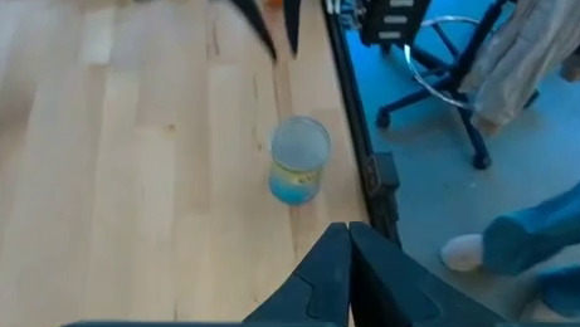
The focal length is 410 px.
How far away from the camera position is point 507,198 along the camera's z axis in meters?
1.458

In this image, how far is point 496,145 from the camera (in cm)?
156.8

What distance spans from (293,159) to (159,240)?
0.630ft

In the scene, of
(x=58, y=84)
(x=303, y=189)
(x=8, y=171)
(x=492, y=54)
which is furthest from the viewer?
(x=492, y=54)

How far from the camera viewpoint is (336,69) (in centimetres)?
62.7

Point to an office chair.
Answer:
(453, 78)

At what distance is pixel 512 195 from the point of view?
1464mm

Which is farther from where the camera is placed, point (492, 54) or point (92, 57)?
point (492, 54)

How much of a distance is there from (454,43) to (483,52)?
1.635 feet

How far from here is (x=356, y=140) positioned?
564 mm

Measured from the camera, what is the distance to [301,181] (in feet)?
1.478

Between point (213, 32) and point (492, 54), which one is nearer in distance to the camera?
point (213, 32)

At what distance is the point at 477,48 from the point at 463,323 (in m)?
1.593

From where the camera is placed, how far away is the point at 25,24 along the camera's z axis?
631mm

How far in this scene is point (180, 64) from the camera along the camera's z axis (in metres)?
0.610

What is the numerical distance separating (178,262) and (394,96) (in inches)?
51.83

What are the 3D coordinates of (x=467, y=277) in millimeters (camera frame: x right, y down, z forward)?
(583, 374, 1306)

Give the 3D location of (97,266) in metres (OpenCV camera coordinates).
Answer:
(-0.218, 0.117, 0.467)
